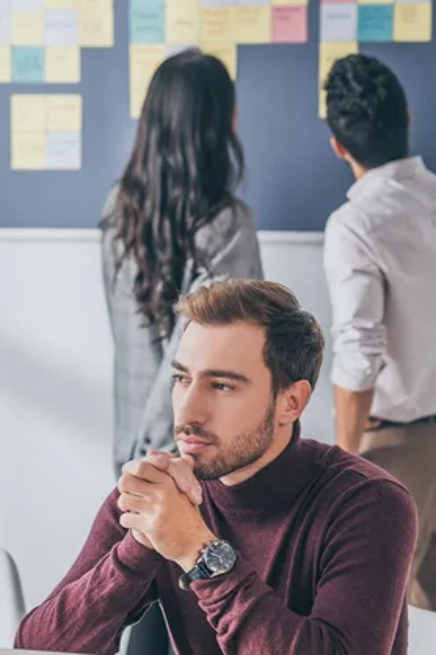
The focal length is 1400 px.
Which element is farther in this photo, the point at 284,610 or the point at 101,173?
the point at 101,173

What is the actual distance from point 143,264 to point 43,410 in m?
0.60

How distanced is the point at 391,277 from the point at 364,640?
4.47ft

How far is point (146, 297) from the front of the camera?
3.22 metres

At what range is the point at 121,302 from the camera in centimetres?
328

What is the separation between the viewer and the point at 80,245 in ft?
11.5

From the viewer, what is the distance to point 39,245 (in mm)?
3535

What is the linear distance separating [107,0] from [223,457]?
183 centimetres

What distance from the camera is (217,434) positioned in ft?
6.32

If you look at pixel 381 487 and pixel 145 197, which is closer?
pixel 381 487

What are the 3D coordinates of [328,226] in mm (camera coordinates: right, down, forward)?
(246, -223, 3096)

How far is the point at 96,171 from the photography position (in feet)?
11.4

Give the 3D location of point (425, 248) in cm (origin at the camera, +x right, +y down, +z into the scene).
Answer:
(46, -17, 305)

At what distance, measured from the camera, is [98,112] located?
11.4 feet

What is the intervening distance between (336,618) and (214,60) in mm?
1756

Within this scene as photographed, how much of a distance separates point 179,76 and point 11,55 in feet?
1.73

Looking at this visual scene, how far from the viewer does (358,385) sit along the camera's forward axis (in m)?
3.01

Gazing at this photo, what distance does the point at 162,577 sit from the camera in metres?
2.00

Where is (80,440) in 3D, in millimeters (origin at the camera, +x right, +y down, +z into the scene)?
(-350, 288, 3581)

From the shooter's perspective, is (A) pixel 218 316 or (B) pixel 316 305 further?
(B) pixel 316 305

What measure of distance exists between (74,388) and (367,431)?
816 millimetres
